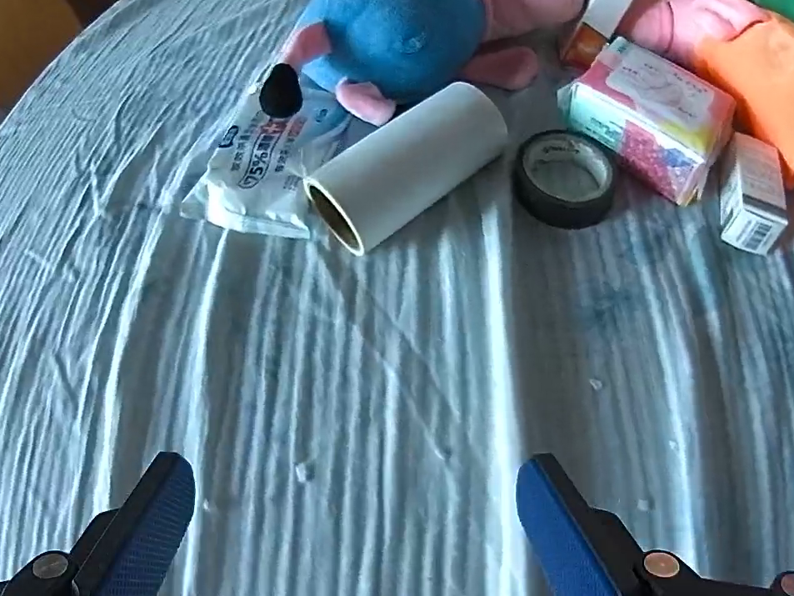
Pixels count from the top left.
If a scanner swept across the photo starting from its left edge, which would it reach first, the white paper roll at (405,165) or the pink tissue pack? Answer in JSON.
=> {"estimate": "the white paper roll"}
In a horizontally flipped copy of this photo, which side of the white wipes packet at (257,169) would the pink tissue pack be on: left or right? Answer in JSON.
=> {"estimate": "left"}
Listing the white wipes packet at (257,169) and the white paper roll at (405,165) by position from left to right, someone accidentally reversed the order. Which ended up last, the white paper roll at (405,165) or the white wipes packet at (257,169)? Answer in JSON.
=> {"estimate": "the white wipes packet"}
